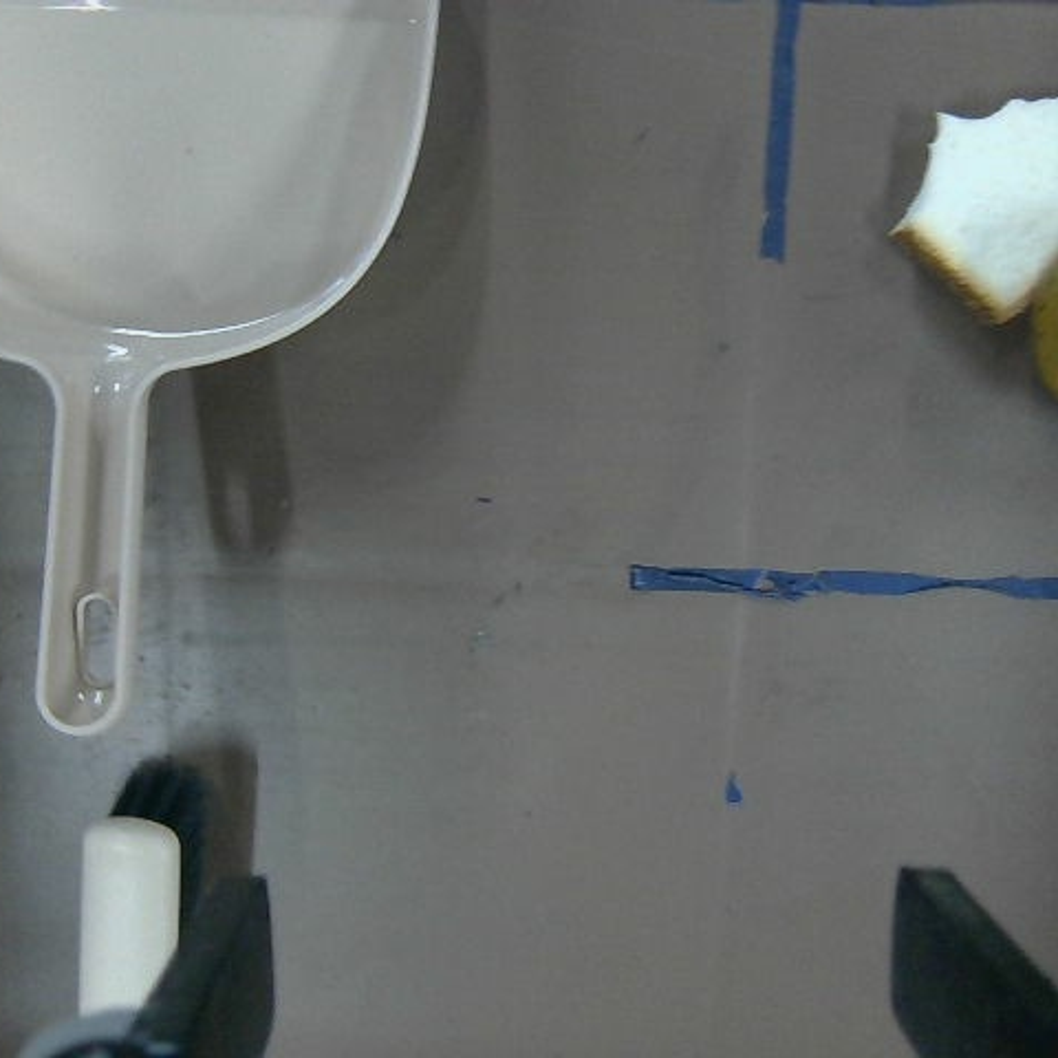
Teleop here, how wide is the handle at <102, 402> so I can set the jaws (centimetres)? Probably around 3.1 centimetres.
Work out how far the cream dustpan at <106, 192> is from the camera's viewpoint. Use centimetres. The cream dustpan at <106, 192> sits about 41.3 centimetres away.
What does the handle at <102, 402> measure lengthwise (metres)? I'd say 0.129 metres.
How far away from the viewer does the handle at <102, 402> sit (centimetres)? 36.6 centimetres.
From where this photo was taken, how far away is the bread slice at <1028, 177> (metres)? That's 0.402 metres.
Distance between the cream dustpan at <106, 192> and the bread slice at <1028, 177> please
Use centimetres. Somewhere around 36.9 centimetres.
